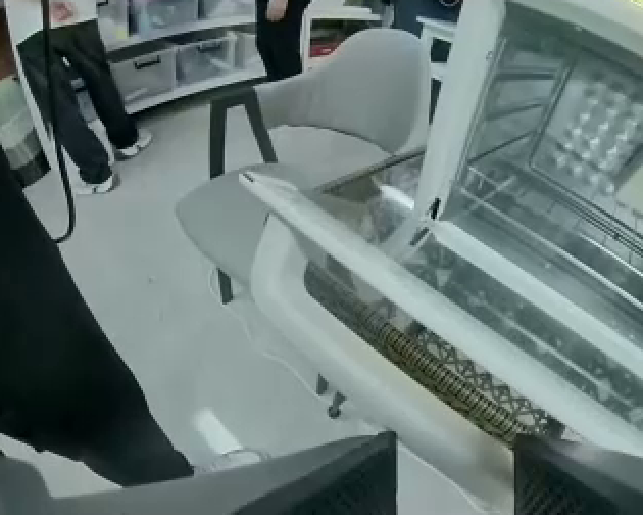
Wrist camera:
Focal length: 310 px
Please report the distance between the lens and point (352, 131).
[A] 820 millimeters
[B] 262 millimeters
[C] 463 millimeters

A

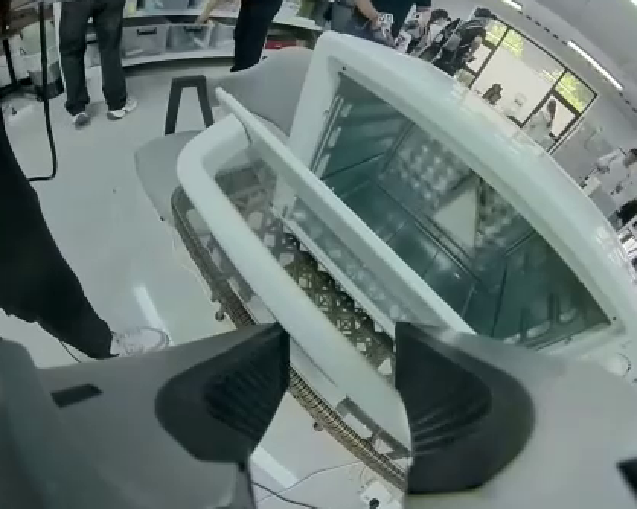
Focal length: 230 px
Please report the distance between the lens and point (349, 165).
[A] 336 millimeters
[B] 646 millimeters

A

